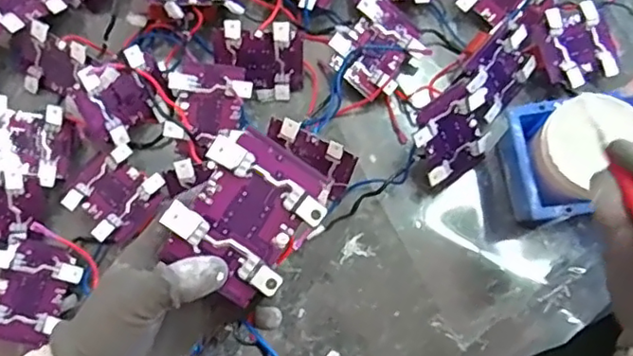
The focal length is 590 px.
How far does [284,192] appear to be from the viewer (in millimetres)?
381

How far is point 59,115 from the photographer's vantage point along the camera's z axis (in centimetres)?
63.1

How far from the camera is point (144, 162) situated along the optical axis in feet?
2.151

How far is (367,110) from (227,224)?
0.332 m

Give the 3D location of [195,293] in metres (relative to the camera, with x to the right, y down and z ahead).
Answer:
(-0.072, 0.068, 0.349)

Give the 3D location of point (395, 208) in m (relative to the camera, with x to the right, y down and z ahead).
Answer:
(0.085, 0.033, 0.634)

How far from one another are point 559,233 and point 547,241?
1.5 cm

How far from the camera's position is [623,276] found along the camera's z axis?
375 millimetres

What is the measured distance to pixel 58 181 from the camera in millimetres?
625

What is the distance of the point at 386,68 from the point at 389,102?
0.040 metres

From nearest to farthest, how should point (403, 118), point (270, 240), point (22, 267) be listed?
point (270, 240) < point (22, 267) < point (403, 118)

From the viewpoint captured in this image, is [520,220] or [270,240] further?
[520,220]

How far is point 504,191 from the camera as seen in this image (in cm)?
63.0

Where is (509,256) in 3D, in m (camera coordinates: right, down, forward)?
(0.204, 0.083, 0.622)

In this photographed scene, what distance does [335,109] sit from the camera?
639mm

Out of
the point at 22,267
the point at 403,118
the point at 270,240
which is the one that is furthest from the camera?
the point at 403,118

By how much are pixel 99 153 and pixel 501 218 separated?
0.434 m

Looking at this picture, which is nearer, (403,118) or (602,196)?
(602,196)

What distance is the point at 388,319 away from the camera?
60.3 centimetres

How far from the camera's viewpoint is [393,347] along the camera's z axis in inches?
23.43

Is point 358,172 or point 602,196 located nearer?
point 602,196

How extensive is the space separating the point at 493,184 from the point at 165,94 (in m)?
0.372

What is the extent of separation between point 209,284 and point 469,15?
484 mm
